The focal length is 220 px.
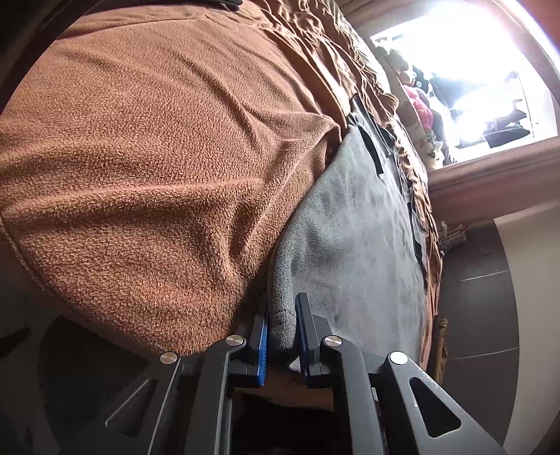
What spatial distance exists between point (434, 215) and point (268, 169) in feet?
7.03

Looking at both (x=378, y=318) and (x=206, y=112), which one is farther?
(x=378, y=318)

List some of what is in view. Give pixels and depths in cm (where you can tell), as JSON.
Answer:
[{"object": "bright window", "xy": [461, 70]}, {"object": "grey garment", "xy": [354, 224], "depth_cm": 21.0}, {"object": "brown fleece blanket", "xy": [157, 168], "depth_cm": 8.5}]

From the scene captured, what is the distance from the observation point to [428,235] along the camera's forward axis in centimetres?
74.1

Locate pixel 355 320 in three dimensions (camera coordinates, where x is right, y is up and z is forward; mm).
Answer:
(70, -75, 188)

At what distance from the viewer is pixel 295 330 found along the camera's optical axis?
9.4cm

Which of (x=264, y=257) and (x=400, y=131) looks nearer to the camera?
(x=264, y=257)

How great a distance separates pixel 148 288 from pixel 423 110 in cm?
204.7

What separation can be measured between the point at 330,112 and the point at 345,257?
0.742ft

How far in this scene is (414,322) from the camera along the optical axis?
0.38 meters

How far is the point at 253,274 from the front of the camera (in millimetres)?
113

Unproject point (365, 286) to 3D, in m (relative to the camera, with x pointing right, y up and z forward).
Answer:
(0.090, -0.048, 0.217)

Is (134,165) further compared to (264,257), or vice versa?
(264,257)

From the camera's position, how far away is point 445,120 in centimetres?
151.8

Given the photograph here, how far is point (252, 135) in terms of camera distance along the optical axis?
5.51 inches

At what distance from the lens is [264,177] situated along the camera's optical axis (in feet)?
0.45

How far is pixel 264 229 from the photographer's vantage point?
125 mm

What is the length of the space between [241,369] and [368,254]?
0.21 metres
